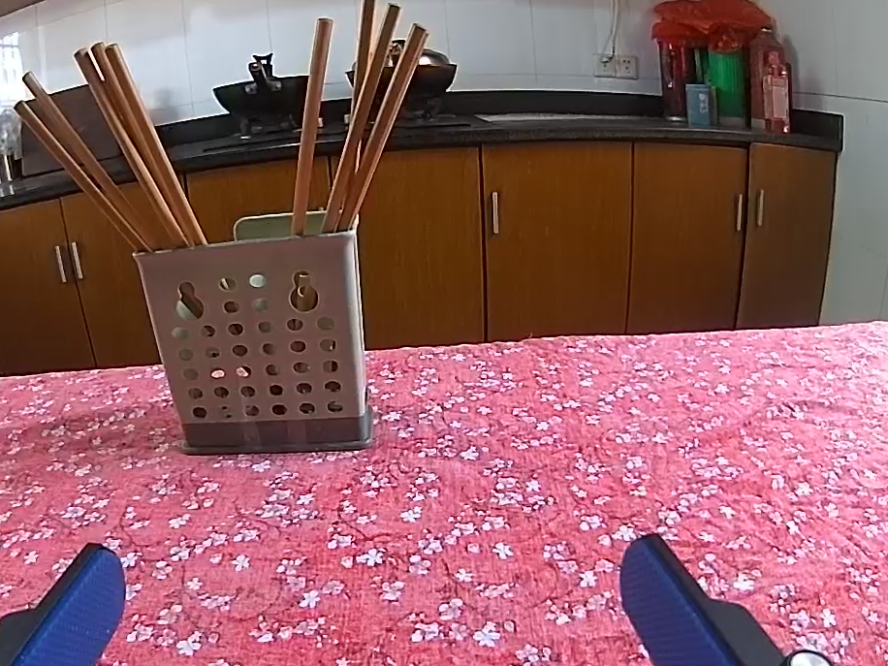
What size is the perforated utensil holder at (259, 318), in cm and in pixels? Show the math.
Physical size ≈ 15.2 cm
Edge pixels: (243, 218), (263, 451)
Size in the image = √((263 - 243)² + (451 - 218)²) = 234 px
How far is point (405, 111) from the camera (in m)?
1.580
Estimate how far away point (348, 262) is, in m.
0.330
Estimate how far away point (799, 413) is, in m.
0.367
